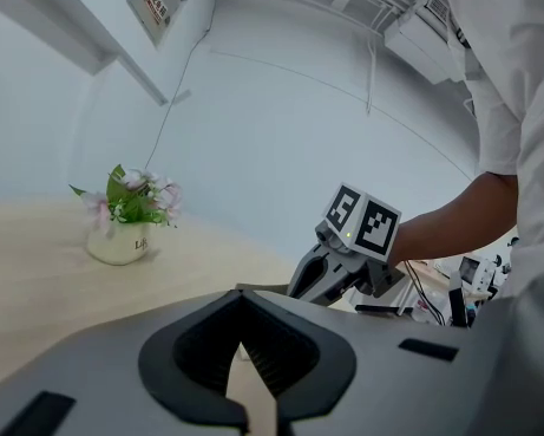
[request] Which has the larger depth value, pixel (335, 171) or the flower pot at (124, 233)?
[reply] pixel (335, 171)
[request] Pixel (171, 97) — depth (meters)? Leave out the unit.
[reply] 1.124
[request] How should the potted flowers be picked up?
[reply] Grip the pot gently around its sides and avoid squeezing or pulling on the petals and leaves.
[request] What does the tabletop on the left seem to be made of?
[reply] It seems to be made of light-coloured wood or a wood-look laminate.
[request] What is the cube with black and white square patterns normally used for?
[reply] Its printed markers are normally used to let a camera track the position and orientation of the device it is attached to.
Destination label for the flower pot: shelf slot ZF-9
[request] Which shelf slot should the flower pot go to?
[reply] Shelf slot ZF-9
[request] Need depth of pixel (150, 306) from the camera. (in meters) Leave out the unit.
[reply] 0.210
